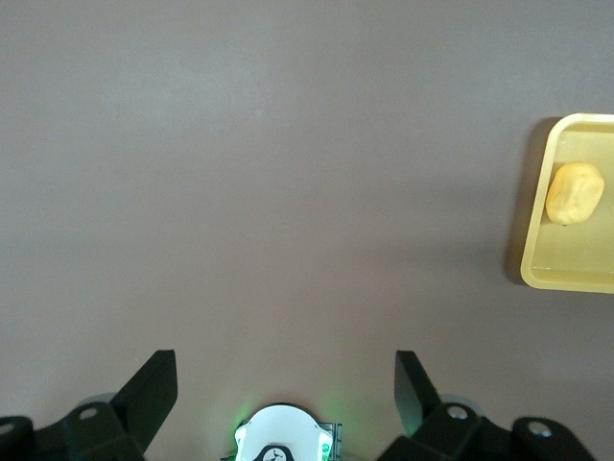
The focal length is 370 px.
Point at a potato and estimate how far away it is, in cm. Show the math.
Location: (574, 193)
Edge pixels: (562, 224), (587, 162)
Apparent size = √((587 - 562)² + (224 - 162)²) = 67 px
True size ≈ 9.1 cm
Depth = focal length · true size / apparent size = 370 · 9.1 / 67 = 50.3 cm
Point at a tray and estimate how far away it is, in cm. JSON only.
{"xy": [566, 274], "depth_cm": 58.7}
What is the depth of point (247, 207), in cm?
60.8
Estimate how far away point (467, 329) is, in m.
0.628
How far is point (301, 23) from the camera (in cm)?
53.0
